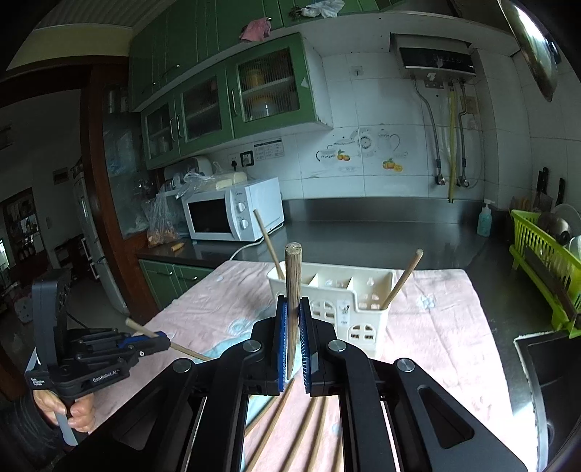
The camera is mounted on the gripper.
camera to the spot at pixel [317, 193] distance pls
Use cm. Digits only. 115.5
Is the spot at pixel [209, 161] in front of the spot at pixel [191, 202], as seen from the camera? Reply YES or NO. NO
If you measured from the camera, would the spot at pixel [279, 180] or the spot at pixel [439, 275] be closer? spot at pixel [439, 275]
